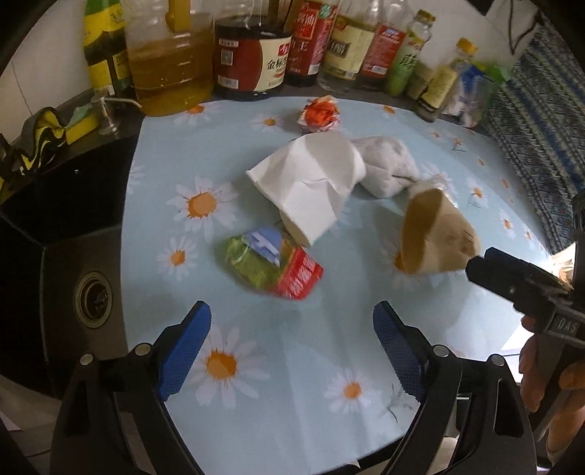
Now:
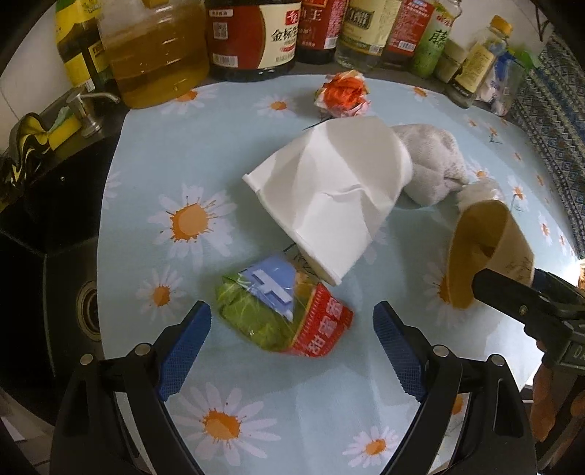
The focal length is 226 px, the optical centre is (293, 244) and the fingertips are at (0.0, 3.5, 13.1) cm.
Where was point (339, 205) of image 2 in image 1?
[311, 190]
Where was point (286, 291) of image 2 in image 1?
[275, 247]
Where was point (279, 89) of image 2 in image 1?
[270, 108]
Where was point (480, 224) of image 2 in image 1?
[426, 210]
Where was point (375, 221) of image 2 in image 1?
[337, 203]
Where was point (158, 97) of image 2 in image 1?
[170, 108]
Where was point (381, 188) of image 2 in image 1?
[341, 180]
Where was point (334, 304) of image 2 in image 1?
[308, 260]
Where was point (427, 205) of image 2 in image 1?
[382, 197]
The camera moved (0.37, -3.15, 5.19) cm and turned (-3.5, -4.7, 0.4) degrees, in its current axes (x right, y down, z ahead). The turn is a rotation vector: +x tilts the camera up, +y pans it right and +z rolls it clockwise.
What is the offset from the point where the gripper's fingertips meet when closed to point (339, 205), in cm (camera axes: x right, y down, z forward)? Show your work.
In image 1: (311, 190)
Lens distortion: small
With the camera's turn undone = (311, 190) rotated by (3.5, 4.7, -0.4) degrees = (330, 174)
Shift in y = 174 - 205 = -31 px
Pixels from centre = 174 - 244 = -70 px
Depth = (focal length · move down - pixels from centre · move ahead) / shift = (226 · (-3.15) - (-70) · 5.19) / (-31) = (-711.9 - (-363.3)) / (-31) = -348.6 / (-31) = 11.2 cm
Right of the camera = (x - centre x) · depth / focal length = (339 - 293) · 11.2 / 226 = 2.3 cm
Down from the camera = (y - centre y) · depth / focal length = (205 - 244) · 11.2 / 226 = -1.9 cm
From the fingertips = (right, down, depth) - fingertips = (2.3, -1.9, 11.2) - (0.0, 3.5, 13.1) = (2.3, -5.4, -1.9) cm
Between the fingers? no
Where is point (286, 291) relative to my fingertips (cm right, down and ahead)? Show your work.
In image 1: (275, 247)
Lens distortion: small
With the camera's turn undone = (275, 247) rotated by (3.5, 4.7, -0.4) degrees = (294, 233)
Shift in y = 233 - 291 = -58 px
Pixels from centre = 233 - 244 = -11 px
Depth = (focal length · move down - pixels from centre · move ahead) / shift = (226 · (-3.15) - (-11) · 5.19) / (-58) = (-711.9 - (-57.09)) / (-58) = -654.81 / (-58) = 11.3 cm
Right of the camera = (x - centre x) · depth / focal length = (286 - 293) · 11.3 / 226 = -0.4 cm
Down from the camera = (y - centre y) · depth / focal length = (291 - 244) · 11.3 / 226 = 2.4 cm
From the fingertips = (right, down, depth) - fingertips = (-0.4, 2.4, 11.3) - (0.0, 3.5, 13.1) = (-0.4, -1.1, -1.8) cm
Between the fingers? maybe
